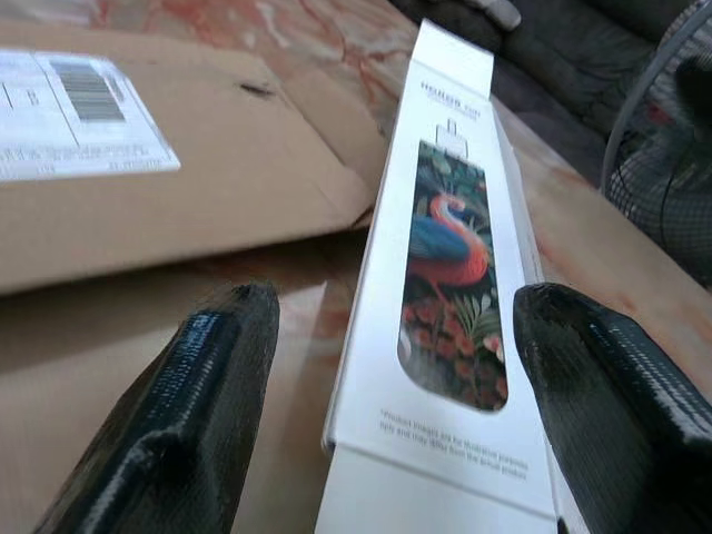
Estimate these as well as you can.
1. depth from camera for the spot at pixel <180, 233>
Around 15.3 cm.
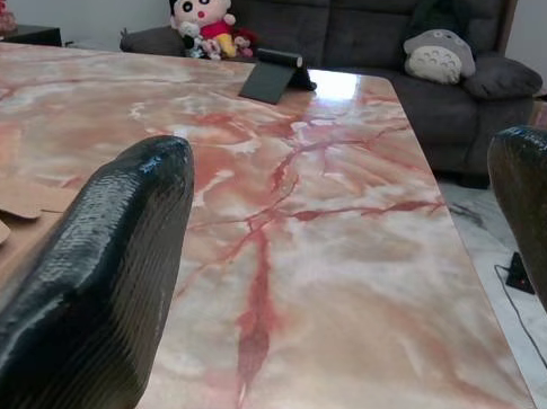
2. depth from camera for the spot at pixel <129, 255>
Around 6.3 cm.
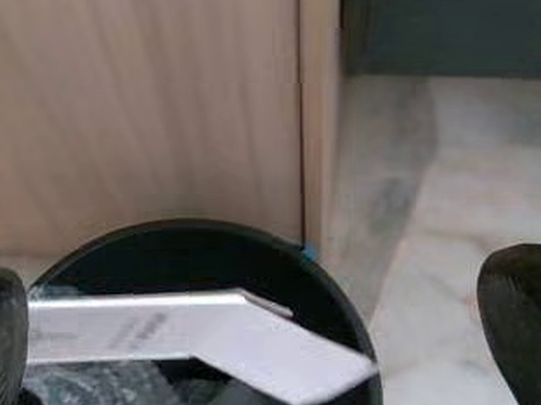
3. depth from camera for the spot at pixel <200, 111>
Around 58.0 cm.
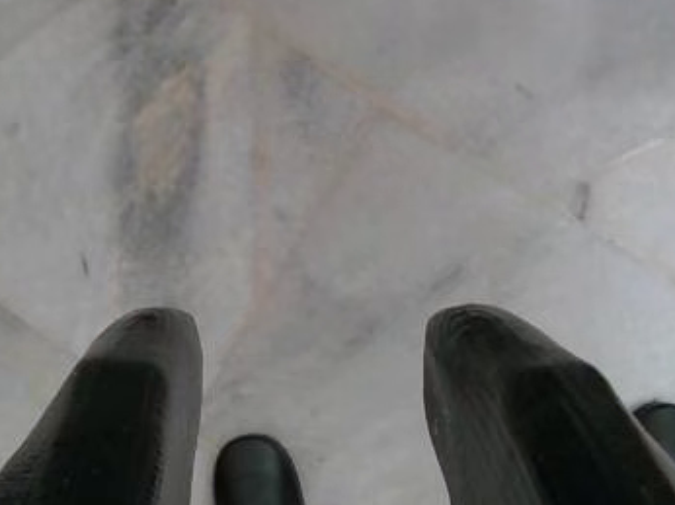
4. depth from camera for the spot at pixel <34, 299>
Around 65.2 cm.
